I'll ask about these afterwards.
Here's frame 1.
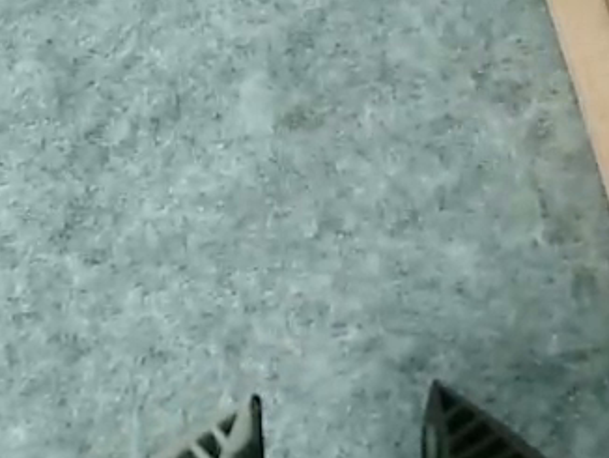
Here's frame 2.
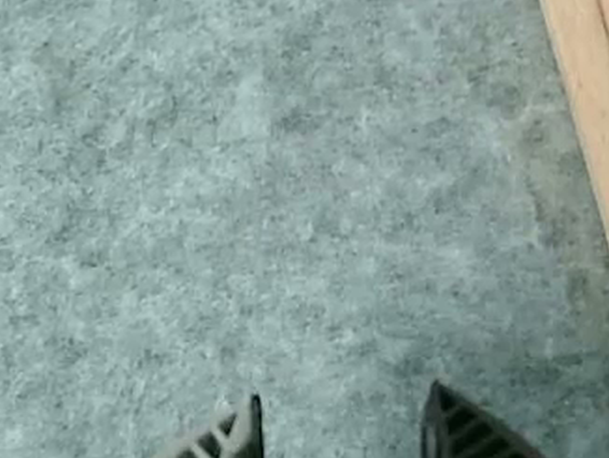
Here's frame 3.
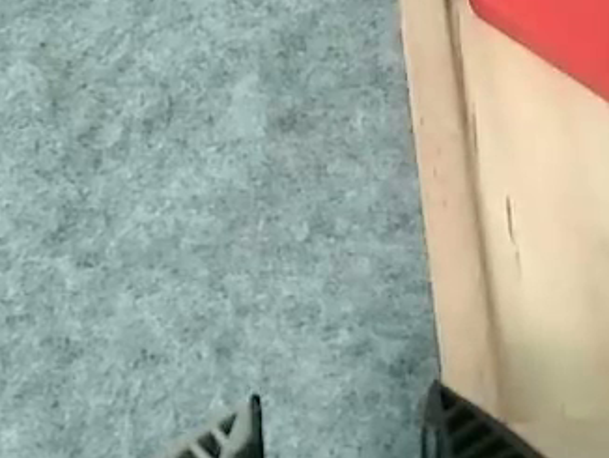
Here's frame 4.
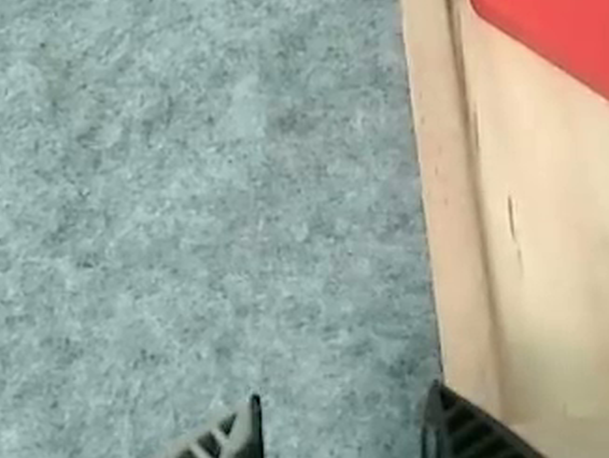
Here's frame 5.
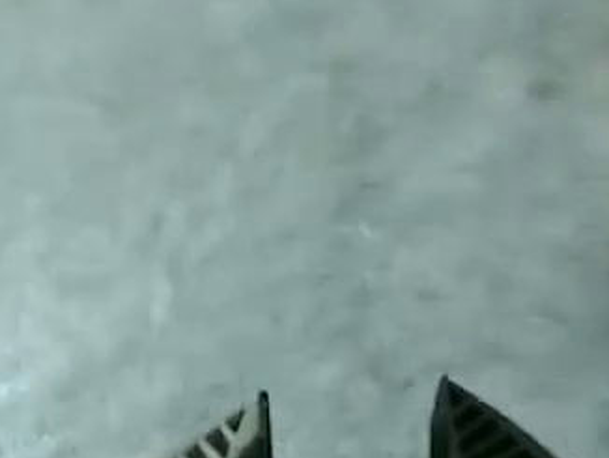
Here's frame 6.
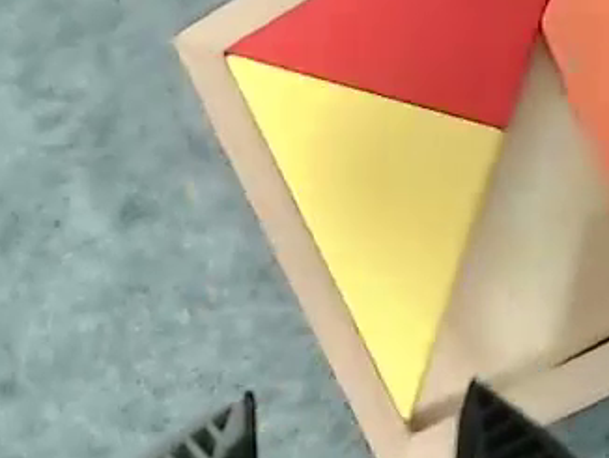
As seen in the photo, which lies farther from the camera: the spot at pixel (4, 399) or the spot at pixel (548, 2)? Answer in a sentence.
The spot at pixel (4, 399) lies farther out.
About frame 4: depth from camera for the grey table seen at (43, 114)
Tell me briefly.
Close to 21.9 cm.
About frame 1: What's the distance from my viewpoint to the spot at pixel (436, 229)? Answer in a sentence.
It's about 17.0 cm away.
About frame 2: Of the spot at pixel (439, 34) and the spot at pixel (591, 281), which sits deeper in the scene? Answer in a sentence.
The spot at pixel (439, 34) sits farther back.
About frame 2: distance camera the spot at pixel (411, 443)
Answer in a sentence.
The depth is 15.5 cm.
